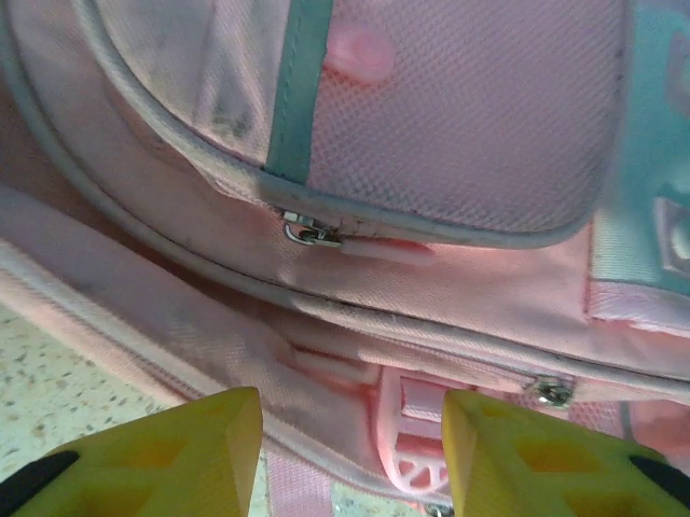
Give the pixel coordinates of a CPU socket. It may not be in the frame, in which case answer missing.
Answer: missing
what is distance of the spot at pixel (x=35, y=133) to the camera
Measure in m. Number only.
Answer: 0.103
Compute the norm of the vector from the spot at pixel (x=446, y=403) to the spot at pixel (x=386, y=322). Measure in m. Number only.
Answer: 0.034
Depth of the metal zipper slider at pixel (x=307, y=231) from the viewer (m)? Number only. It may not be in the frame, in which case answer missing.
Answer: 0.110
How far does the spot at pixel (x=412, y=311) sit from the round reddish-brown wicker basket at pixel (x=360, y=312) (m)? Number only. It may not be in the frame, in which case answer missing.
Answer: missing
